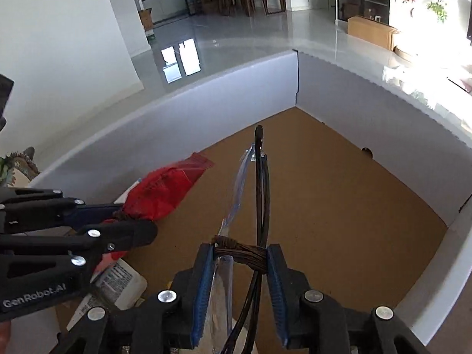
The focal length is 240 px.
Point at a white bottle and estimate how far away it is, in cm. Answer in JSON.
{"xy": [118, 281], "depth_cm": 19.4}
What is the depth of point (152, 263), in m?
0.222
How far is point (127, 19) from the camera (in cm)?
204.7
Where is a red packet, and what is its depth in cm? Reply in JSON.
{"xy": [161, 192], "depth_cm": 15.5}
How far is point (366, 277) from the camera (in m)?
0.181
